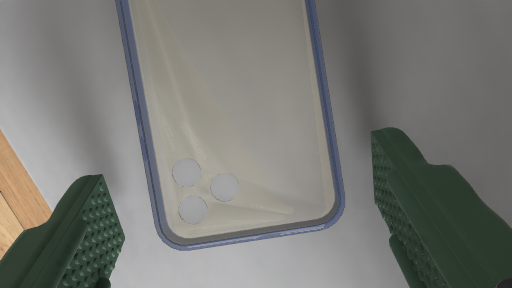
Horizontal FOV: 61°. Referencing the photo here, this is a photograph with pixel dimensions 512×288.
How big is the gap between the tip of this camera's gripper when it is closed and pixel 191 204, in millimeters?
30

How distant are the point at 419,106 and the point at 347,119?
28mm

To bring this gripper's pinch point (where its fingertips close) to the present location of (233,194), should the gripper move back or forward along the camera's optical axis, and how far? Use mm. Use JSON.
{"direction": "forward", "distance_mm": 19}

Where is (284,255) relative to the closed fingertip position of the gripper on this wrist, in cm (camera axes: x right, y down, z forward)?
(1.6, 2.9, 2.0)

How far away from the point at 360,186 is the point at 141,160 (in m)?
0.087

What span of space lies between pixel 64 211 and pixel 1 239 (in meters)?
0.995

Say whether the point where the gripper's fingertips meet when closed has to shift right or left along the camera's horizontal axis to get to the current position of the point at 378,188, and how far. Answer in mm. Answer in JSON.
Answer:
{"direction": "right", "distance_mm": 46}

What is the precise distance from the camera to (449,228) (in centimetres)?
9.4

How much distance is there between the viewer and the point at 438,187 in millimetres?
107

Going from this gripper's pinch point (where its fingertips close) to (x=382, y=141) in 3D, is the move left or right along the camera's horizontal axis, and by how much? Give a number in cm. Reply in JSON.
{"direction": "right", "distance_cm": 4.5}

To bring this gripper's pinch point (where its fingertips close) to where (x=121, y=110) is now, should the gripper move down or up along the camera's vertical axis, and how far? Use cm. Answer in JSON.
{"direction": "up", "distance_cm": 2.8}

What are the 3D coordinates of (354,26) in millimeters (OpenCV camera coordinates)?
(38, -45, 167)

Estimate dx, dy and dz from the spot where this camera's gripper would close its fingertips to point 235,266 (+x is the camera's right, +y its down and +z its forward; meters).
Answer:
(-0.003, 0.034, 0.020)

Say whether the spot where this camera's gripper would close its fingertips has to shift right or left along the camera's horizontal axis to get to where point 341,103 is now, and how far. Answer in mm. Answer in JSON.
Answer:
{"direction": "right", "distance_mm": 38}

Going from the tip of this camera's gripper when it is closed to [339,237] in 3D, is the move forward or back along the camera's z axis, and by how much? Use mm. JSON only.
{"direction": "forward", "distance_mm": 18}

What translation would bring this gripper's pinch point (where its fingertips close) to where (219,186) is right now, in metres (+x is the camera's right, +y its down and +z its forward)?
(-0.009, 0.002, 0.019)

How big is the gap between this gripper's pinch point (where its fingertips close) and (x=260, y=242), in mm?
32

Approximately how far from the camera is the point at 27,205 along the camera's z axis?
3.136 ft

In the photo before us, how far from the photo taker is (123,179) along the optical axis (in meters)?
0.173

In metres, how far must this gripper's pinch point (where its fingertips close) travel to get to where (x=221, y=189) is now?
0.021
